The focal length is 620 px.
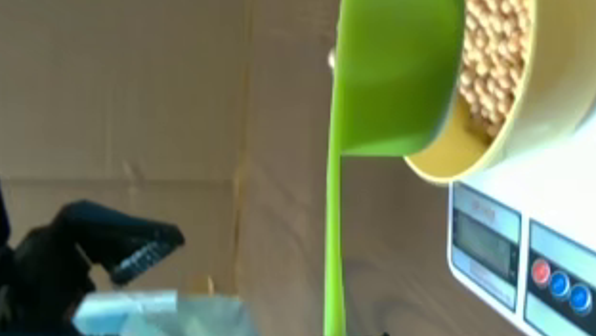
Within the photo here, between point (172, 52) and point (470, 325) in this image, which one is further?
point (172, 52)

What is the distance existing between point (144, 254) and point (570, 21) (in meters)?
0.311

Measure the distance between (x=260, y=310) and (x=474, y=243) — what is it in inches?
24.75

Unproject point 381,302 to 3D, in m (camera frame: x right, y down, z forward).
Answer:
(0.070, 0.113, 0.514)

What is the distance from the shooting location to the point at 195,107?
1.036 metres

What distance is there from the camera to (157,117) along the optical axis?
3.360ft

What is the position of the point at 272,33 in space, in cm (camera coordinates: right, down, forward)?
(-3.5, -18.9, 88.1)

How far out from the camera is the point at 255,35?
992mm

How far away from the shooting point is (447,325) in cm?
41.0

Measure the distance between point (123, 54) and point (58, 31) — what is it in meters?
0.098

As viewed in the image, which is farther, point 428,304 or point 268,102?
point 268,102

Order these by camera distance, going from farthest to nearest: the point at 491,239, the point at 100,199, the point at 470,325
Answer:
the point at 100,199, the point at 470,325, the point at 491,239

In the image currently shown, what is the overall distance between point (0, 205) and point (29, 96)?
65.5 cm

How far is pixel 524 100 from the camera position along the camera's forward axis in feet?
0.677

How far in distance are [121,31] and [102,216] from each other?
626mm

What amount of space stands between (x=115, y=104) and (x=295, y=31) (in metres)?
0.372

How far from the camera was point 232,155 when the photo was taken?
107.5 centimetres

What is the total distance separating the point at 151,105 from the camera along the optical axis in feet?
3.338

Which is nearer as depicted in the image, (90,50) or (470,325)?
(470,325)

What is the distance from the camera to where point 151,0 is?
0.974 m

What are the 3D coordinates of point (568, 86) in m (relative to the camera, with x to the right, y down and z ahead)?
(0.096, -0.029, 0.215)

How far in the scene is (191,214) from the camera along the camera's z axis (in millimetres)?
1084

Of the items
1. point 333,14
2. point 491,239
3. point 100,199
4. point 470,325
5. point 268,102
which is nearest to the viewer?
point 491,239
